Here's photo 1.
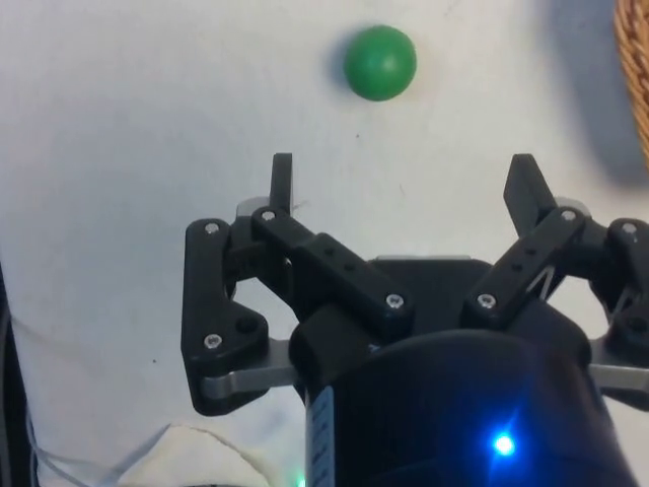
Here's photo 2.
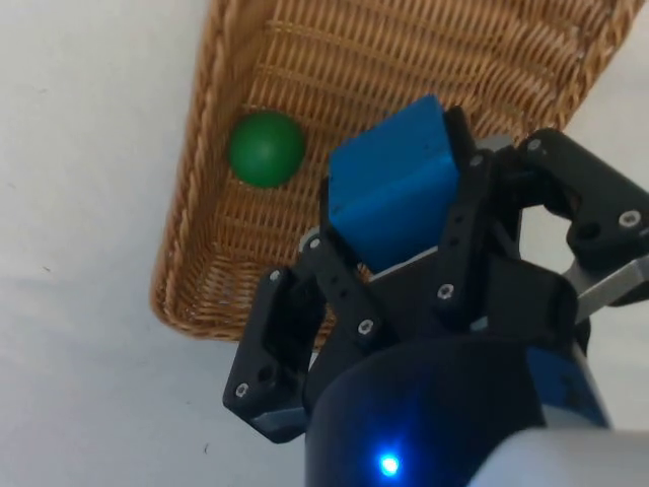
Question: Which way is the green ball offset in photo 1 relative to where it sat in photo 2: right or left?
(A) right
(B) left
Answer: (A)

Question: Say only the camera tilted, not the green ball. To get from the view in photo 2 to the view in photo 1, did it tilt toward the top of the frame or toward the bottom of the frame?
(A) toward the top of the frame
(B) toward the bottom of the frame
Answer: (B)

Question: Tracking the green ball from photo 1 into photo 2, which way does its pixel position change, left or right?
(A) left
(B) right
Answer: (A)

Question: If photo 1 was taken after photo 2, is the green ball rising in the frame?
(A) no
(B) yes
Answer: (B)

